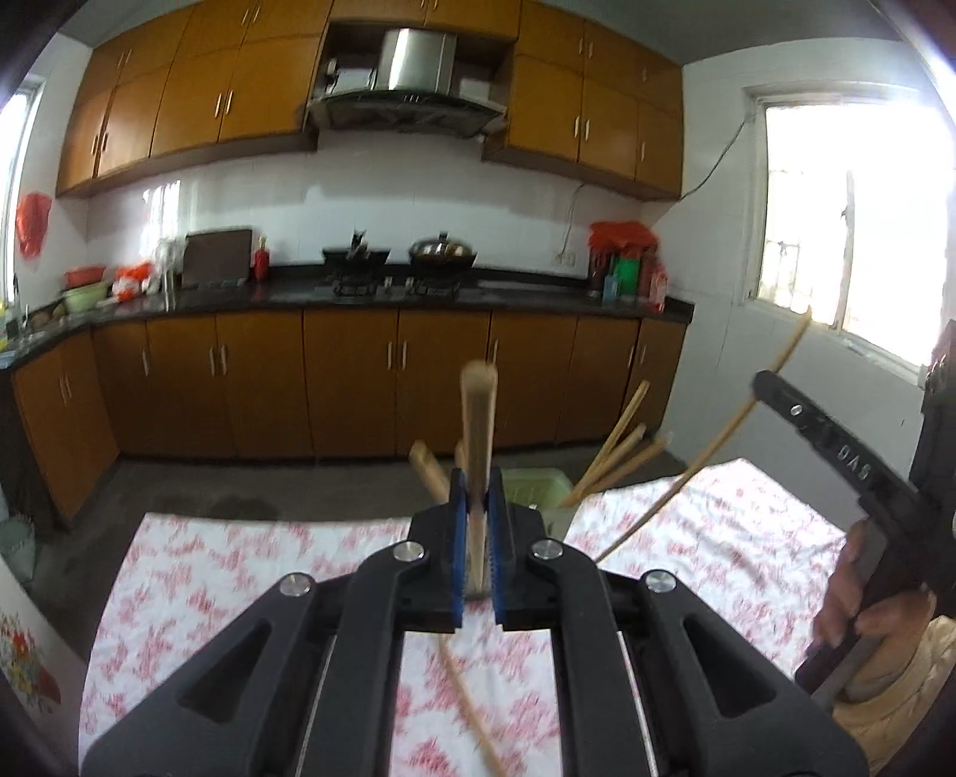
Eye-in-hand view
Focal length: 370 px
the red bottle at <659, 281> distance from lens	169.6 centimeters.
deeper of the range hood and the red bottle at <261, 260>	The red bottle.
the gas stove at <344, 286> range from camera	142.0 centimeters.
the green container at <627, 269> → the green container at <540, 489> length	188.1 centimeters.
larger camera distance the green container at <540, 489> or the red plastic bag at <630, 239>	The red plastic bag.
